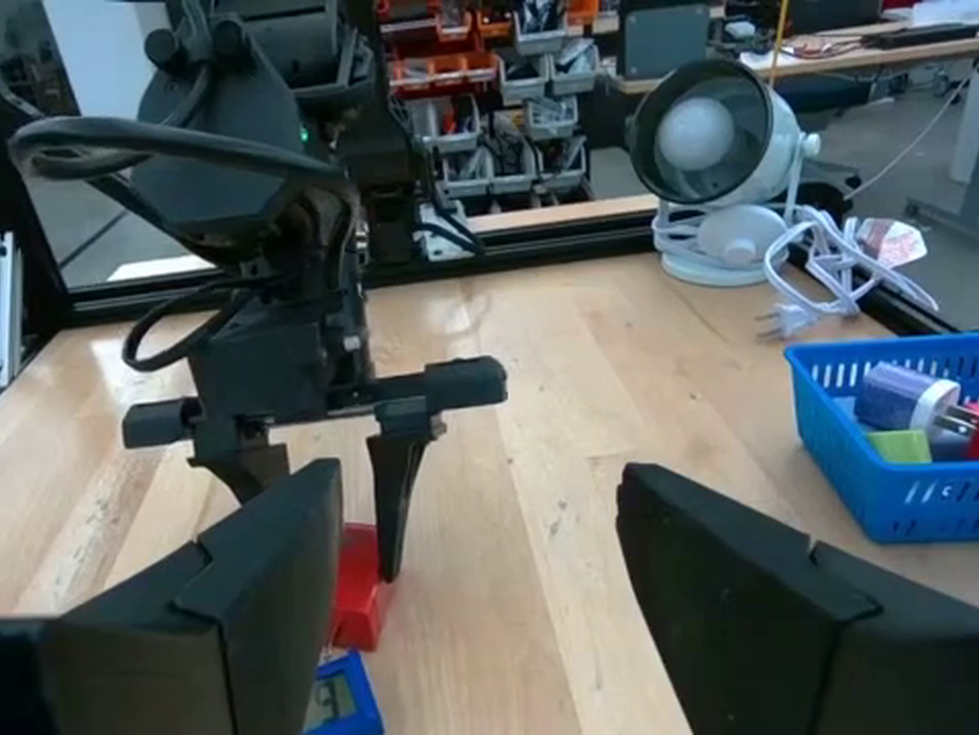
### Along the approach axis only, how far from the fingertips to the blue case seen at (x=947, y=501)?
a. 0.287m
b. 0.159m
b. 0.159m

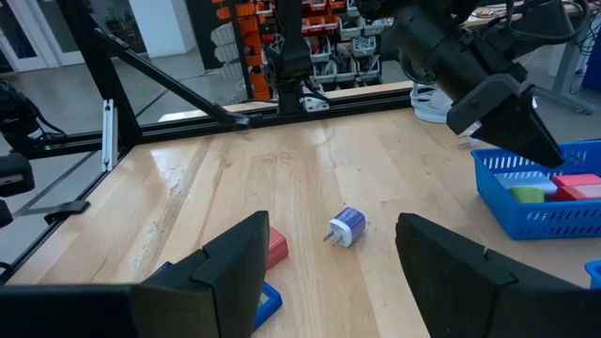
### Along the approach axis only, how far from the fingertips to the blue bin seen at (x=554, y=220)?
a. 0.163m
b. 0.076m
a. 0.163m

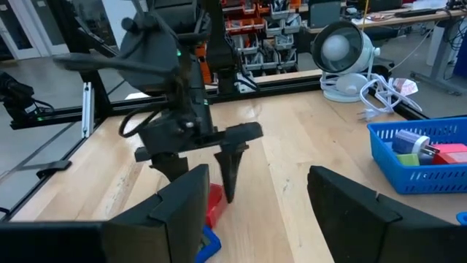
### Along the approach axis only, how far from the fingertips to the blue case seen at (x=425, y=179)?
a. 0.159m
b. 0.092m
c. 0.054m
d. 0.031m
a. 0.159m

